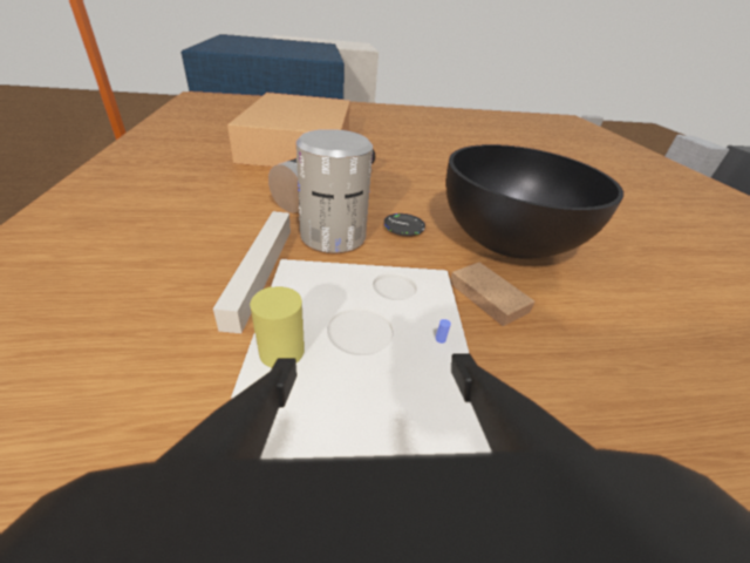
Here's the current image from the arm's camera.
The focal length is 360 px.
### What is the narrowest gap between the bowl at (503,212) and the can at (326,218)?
About 88 millimeters

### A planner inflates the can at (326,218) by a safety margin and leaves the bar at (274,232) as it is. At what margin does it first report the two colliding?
About 13 millimeters

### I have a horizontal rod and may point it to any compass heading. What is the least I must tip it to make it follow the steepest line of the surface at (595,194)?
About 83 deg

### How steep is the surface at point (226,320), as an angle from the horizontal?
About 90 deg

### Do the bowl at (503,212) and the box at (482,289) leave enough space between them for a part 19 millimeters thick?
Yep

